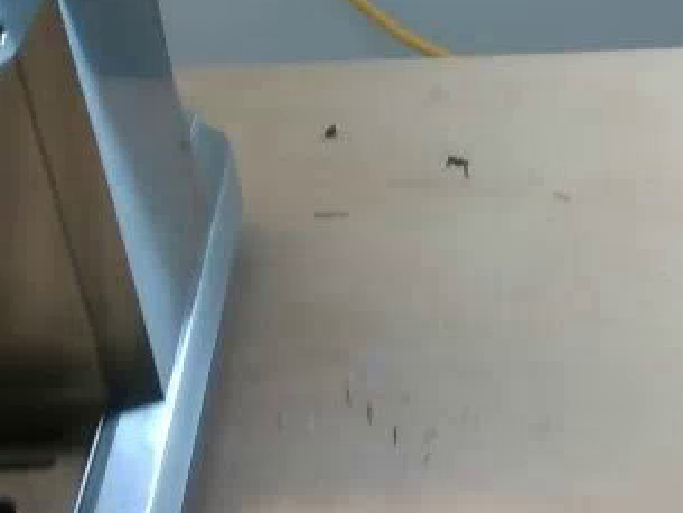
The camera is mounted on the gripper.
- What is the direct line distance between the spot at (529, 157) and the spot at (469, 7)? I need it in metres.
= 0.757
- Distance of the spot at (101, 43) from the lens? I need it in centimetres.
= 45.5
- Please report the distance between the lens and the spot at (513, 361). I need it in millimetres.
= 588
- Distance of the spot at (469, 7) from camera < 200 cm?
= yes
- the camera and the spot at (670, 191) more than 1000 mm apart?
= no
